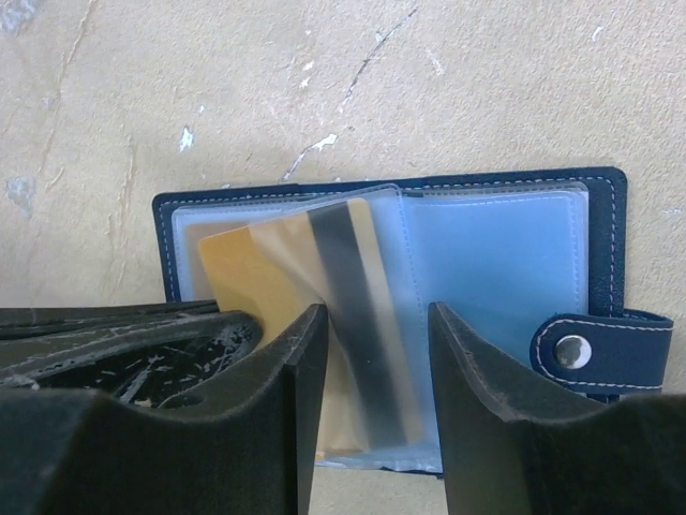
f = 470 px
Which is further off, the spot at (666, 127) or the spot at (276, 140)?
spot at (276, 140)
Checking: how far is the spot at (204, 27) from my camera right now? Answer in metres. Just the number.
0.166
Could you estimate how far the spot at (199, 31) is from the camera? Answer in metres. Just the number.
0.167
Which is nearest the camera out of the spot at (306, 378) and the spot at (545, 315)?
spot at (306, 378)
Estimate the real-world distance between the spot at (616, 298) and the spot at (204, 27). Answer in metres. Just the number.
0.162
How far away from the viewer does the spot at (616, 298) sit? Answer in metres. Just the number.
0.132
